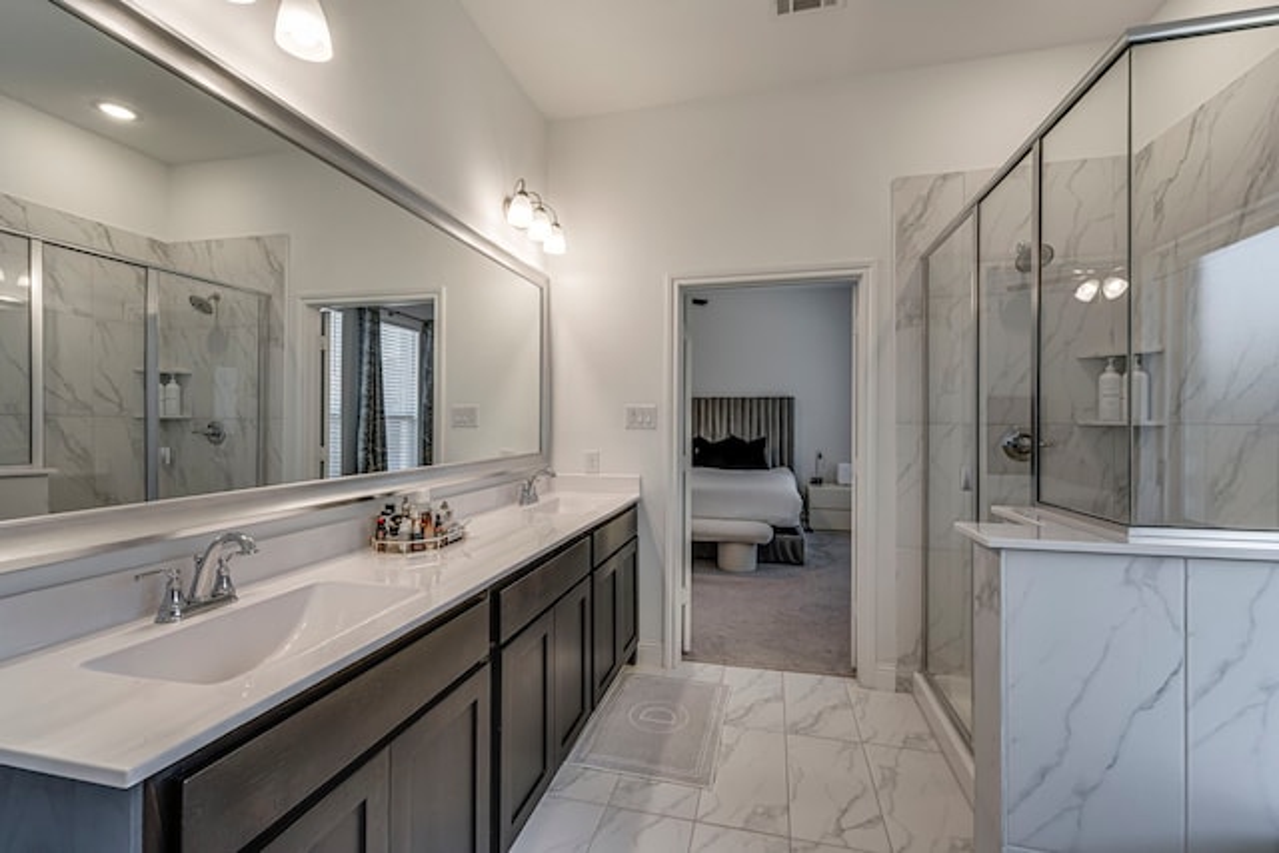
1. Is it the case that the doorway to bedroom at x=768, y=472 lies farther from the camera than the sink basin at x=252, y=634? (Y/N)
Y.
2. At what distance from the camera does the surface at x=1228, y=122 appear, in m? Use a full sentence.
The surface at x=1228, y=122 has a depth from the camera of 1.291 m.
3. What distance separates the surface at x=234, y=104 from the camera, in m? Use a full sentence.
From where the picture was taken, the surface at x=234, y=104 is about 0.966 m away.
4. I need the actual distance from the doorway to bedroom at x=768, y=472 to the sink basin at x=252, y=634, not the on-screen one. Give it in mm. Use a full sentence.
Going straight from the doorway to bedroom at x=768, y=472 to the sink basin at x=252, y=634 covers 2945 mm.
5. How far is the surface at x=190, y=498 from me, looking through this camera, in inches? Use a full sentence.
The surface at x=190, y=498 is at a depth of 36.0 in.
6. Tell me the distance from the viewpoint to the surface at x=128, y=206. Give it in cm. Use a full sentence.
In this image, the depth of the surface at x=128, y=206 is roughly 86.6 cm.
